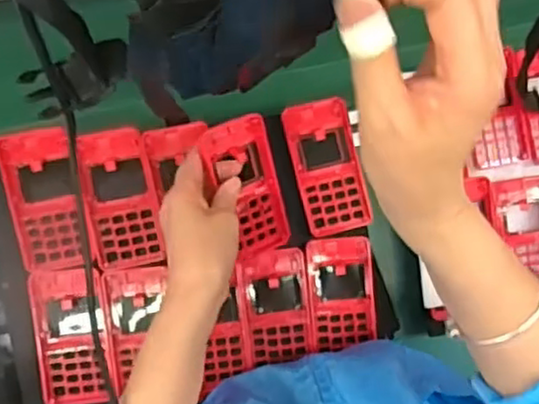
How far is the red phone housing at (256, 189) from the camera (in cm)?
60.7
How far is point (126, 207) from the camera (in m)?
0.607
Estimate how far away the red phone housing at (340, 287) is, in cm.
65.3
